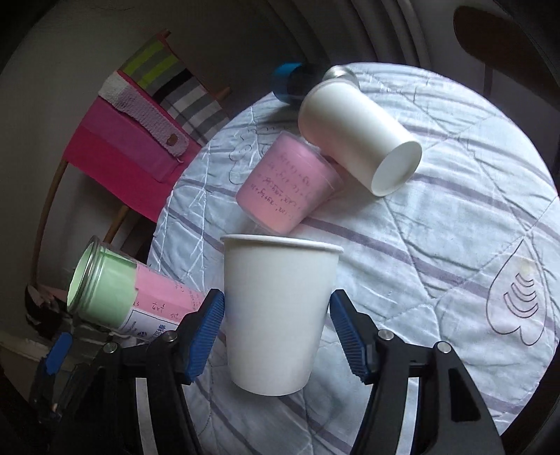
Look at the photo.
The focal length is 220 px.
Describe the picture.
A black two-fingered gripper is at a white cup above a table with a patterned white cloth, with pink, white and green cups lying around it.
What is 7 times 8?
7 times 8 is 56.
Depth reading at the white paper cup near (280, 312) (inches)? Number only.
3.4
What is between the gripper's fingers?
It is a white cup, held upside down or tapering toward its lower end.
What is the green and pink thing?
It looks like a pale green cup lying on its side with a pink cup beside or inside it.
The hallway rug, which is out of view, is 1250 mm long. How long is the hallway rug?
The hallway rug is 1250 mm long.
